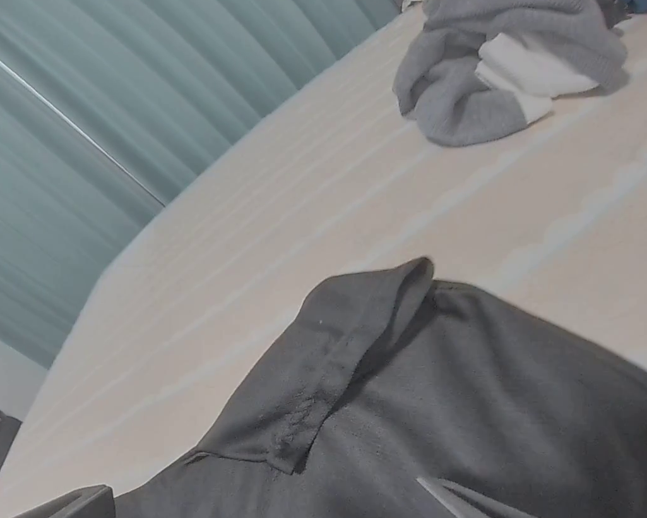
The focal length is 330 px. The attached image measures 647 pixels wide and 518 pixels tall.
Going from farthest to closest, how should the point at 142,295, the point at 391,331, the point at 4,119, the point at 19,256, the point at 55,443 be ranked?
1. the point at 19,256
2. the point at 4,119
3. the point at 142,295
4. the point at 55,443
5. the point at 391,331

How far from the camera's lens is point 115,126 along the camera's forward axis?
1.209 m

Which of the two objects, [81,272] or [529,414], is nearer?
[529,414]

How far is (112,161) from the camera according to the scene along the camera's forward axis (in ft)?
4.178

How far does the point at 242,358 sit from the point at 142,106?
4.552 feet

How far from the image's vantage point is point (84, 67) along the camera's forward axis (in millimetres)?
1056

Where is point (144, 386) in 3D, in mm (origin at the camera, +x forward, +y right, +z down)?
(303, -195, 137)

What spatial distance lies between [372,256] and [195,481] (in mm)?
198

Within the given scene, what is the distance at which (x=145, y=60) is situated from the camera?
3.691 feet

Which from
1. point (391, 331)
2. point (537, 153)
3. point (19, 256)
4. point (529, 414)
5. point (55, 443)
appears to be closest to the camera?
point (529, 414)

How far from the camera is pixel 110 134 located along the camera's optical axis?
1.219m

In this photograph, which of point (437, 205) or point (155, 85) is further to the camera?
point (155, 85)

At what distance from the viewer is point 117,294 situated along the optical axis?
0.726 meters

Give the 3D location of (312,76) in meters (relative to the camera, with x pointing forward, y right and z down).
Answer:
(1.341, -0.021, -0.773)

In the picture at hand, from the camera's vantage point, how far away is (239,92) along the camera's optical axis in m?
1.294

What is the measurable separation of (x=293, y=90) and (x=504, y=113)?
1275 mm

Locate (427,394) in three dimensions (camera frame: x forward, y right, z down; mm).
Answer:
(140, 49, 59)

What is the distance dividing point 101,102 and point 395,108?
4.363 ft

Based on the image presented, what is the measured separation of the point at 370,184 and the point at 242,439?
24.4 centimetres

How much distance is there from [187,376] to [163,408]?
1.52 inches

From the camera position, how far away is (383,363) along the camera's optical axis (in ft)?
0.538

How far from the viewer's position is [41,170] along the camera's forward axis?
119.5 centimetres

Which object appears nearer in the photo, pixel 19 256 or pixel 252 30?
pixel 252 30
